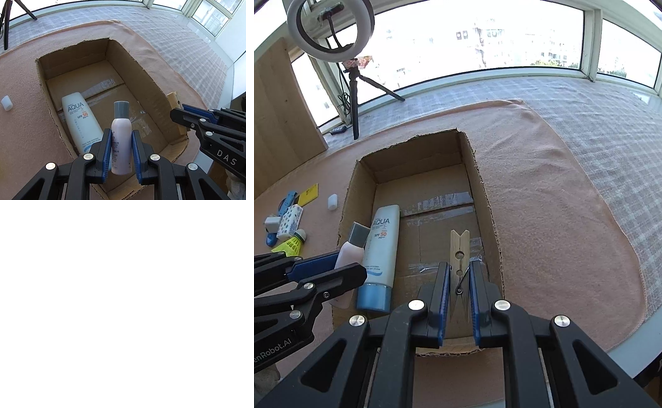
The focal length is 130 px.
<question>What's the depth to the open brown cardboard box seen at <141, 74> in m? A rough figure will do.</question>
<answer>Approximately 0.25 m</answer>
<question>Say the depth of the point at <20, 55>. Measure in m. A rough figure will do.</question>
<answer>Approximately 0.25 m</answer>
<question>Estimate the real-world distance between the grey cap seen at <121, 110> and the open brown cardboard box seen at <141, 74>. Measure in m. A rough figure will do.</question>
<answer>Approximately 0.15 m</answer>
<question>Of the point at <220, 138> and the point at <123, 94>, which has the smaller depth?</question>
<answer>The point at <220, 138></answer>
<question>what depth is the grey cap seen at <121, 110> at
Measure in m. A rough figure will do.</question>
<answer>Approximately 0.12 m</answer>
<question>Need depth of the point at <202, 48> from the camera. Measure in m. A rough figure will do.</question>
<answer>Approximately 0.65 m</answer>
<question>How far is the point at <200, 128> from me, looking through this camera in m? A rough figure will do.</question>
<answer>Approximately 0.13 m</answer>
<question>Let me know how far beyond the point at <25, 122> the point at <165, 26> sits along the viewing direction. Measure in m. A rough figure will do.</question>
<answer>Approximately 0.42 m</answer>
